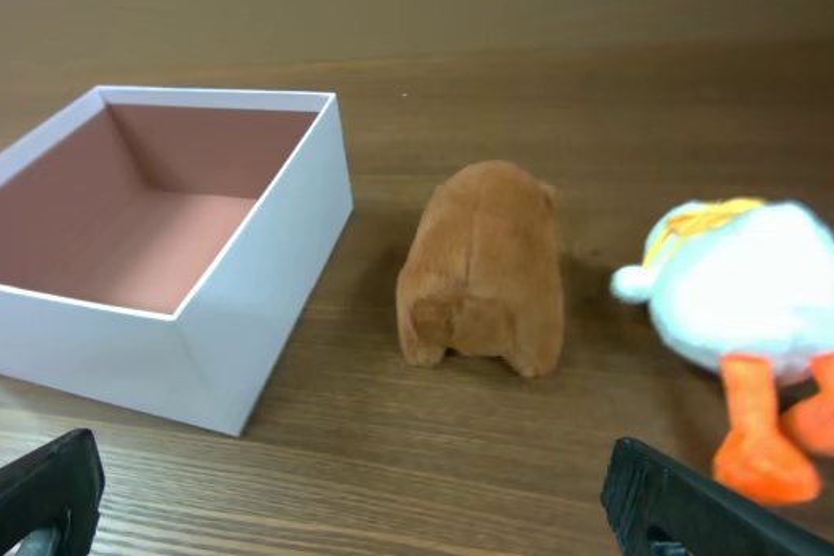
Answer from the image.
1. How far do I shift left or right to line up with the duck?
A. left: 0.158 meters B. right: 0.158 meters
B
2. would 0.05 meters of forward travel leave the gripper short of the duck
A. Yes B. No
A
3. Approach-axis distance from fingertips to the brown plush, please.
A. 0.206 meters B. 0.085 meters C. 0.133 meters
C
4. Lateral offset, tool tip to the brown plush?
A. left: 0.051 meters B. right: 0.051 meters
B
